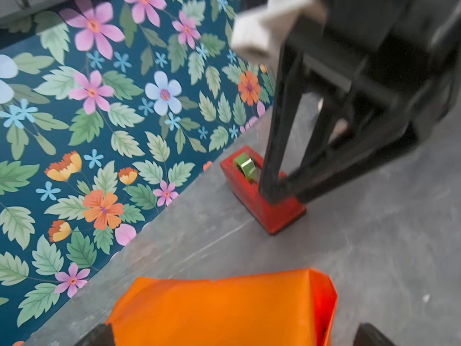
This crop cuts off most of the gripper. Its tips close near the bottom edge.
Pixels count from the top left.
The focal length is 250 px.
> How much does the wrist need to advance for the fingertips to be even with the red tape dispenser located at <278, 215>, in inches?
8.7in
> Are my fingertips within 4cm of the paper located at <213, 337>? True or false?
false
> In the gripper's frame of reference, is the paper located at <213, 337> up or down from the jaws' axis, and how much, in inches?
3.0in down
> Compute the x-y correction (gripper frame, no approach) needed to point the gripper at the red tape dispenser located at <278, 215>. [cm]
6.0cm right and 8.0cm down
